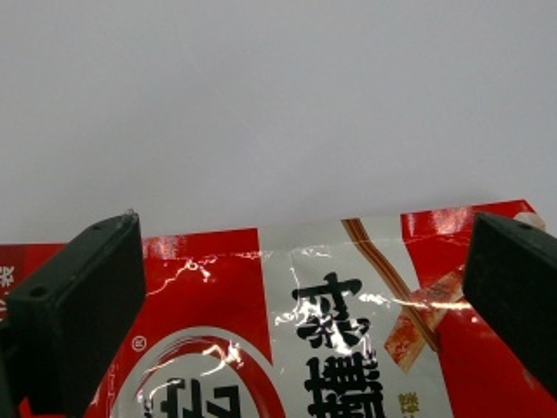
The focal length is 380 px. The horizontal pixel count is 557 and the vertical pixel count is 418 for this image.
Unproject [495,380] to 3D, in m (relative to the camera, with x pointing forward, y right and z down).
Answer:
(0.126, 0.071, 0.056)

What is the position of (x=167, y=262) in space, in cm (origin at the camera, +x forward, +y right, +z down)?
(14.9, -4.4, 2.1)

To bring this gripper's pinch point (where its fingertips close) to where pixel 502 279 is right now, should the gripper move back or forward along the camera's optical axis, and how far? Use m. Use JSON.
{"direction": "back", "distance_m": 0.030}

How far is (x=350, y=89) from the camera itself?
19.9 cm

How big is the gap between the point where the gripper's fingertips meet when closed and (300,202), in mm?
59

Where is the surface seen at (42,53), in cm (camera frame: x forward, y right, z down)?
(20.5, -13.2, -8.7)

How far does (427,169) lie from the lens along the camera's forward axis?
18.0 centimetres

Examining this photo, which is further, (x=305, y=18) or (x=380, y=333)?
(x=305, y=18)

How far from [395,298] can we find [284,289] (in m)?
0.04

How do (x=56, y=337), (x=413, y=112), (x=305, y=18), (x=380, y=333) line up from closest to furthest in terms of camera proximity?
(x=56, y=337) → (x=380, y=333) → (x=413, y=112) → (x=305, y=18)

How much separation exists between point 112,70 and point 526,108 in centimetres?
21.8

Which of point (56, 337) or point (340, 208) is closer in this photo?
point (56, 337)

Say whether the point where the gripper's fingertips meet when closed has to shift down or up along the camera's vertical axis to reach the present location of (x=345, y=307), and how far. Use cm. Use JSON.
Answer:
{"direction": "down", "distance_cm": 2.9}

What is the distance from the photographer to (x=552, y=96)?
199 mm

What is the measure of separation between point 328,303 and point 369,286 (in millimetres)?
17

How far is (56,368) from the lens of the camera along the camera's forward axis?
0.06 metres

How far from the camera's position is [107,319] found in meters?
0.07

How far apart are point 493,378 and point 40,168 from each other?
206mm

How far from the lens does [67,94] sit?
19.4 centimetres

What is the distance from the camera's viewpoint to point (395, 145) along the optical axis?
186 mm

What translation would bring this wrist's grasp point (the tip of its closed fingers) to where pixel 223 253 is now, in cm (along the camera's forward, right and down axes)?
(3.7, -2.7, 1.0)

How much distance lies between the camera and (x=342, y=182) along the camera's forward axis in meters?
0.18

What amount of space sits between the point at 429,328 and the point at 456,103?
12.0cm

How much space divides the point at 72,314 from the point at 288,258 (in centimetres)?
9.8

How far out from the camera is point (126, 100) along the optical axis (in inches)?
7.61

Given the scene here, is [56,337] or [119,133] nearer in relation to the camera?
[56,337]

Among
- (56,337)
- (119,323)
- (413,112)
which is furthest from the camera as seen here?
(413,112)
